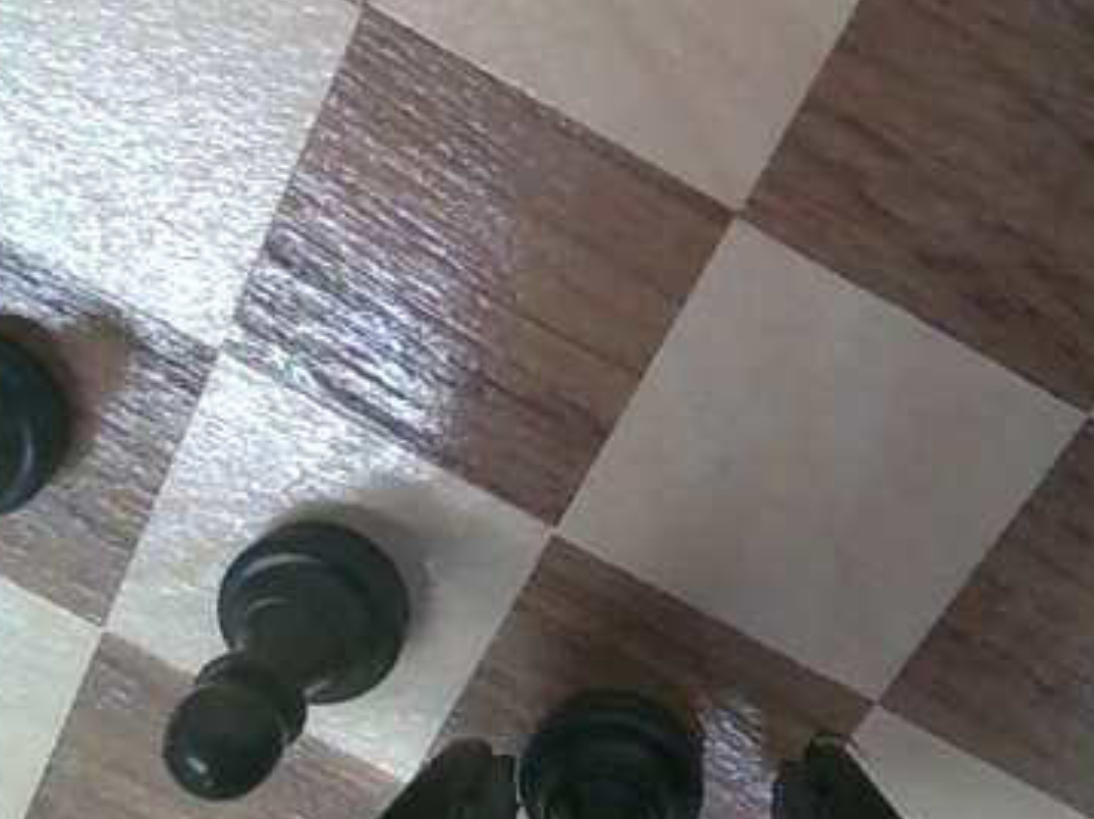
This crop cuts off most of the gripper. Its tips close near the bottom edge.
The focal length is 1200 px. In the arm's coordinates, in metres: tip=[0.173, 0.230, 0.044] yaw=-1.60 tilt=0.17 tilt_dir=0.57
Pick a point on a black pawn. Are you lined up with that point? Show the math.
Black pawn: pixel (609, 774)
Going straight down, the gripper lands at: (653, 813)
Offset right in the picture ≈ -0.004 m
Offset up in the picture ≈ 0.003 m
Picture right, in the arm's axes = (cos(yaw), sin(yaw)) = (cos(-1.60), sin(-1.60)) = (-0.029, -1.000)
Picture up, in the arm's axes = (-sin(yaw), cos(yaw)) = (1.000, -0.029)
Move = offset right × picture right + offset up × picture up = -0.004 × (-0.029, -1.000) + 0.003 × (1.000, -0.029) = (0.003, 0.004) m
Goal = tip + move = (0.173, 0.230) + (0.003, 0.004) = (0.176, 0.234) m
Distance to move = √(0.003² + 0.004²) = 0.005 m
Lined up (within 0.02 m)? 0.005 < 0.02, so yes
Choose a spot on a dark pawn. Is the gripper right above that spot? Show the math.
Dark pawn: pixel (310, 603)
Going straight down, the gripper lands at: (653, 813)
Offset right in the picture ≈ -0.028 m
Offset up in the picture ≈ 0.017 m
Picture right, in the arm's axes = (cos(yaw), sin(yaw)) = (cos(-1.60), sin(-1.60)) = (-0.029, -1.000)
Picture up, in the arm's axes = (-sin(yaw), cos(yaw)) = (1.000, -0.029)
Move = offset right × picture right + offset up × picture up = -0.028 × (-0.029, -1.000) + 0.017 × (1.000, -0.029) = (0.018, 0.028) m
Goal = tip + move = (0.173, 0.230) + (0.018, 0.028) = (0.191, 0.258) m
Distance to move = √(0.018² + 0.028²) = 0.033 m
Lined up (within 0.02 m)? 0.033 ≥ 0.02, so no
